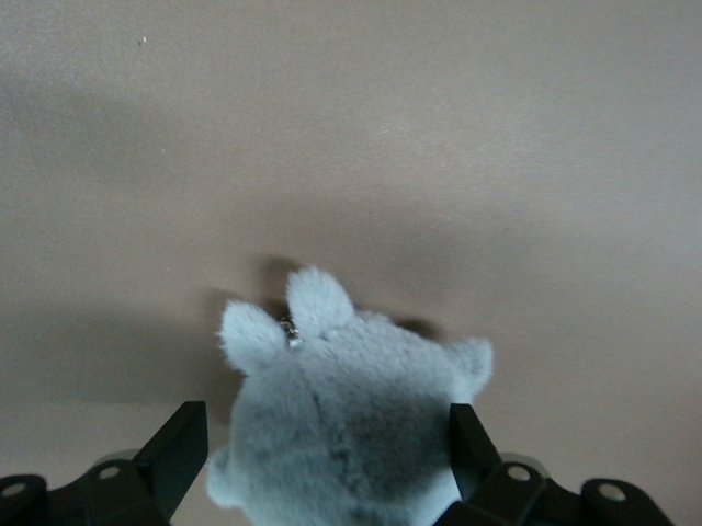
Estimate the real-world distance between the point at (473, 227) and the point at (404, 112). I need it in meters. 0.057 meters.
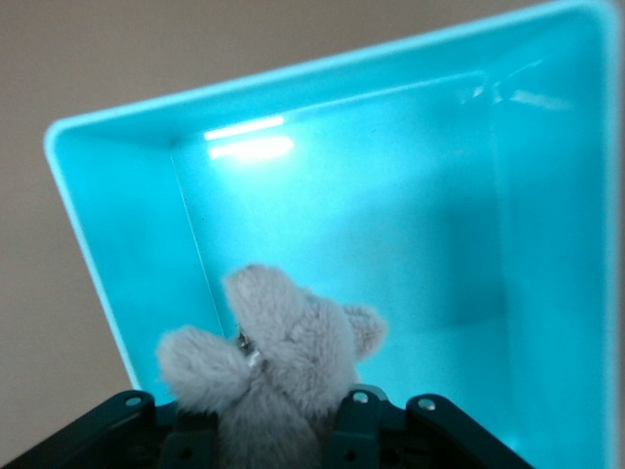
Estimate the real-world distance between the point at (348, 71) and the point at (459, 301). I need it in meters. 0.189 meters.
